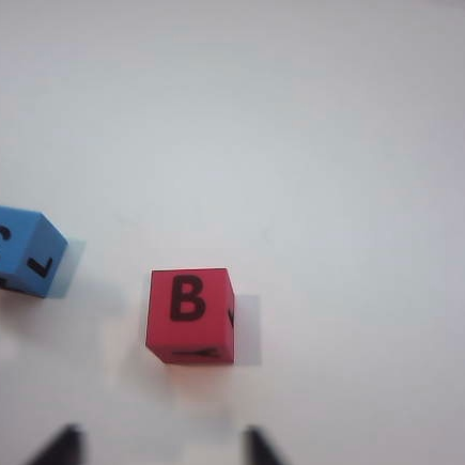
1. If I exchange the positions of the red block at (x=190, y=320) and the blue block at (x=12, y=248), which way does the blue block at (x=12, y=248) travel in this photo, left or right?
Right
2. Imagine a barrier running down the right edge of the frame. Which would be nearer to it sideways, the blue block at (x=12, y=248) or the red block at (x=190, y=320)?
The red block
